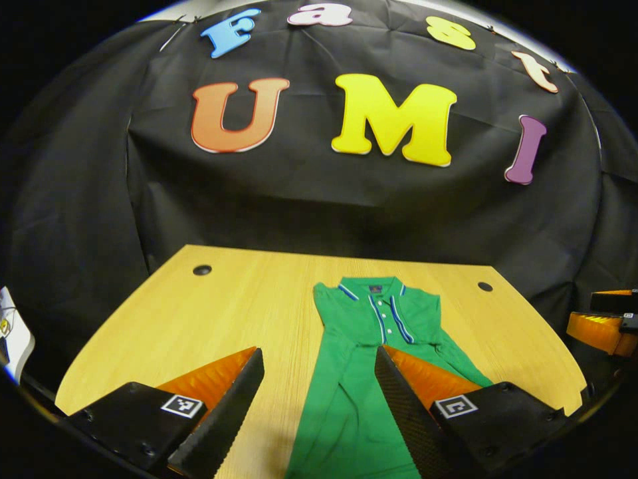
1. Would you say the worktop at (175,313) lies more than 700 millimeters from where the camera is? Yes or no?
No.
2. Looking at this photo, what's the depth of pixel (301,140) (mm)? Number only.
457
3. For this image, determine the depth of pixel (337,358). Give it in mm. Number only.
269
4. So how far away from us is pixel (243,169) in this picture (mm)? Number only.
485
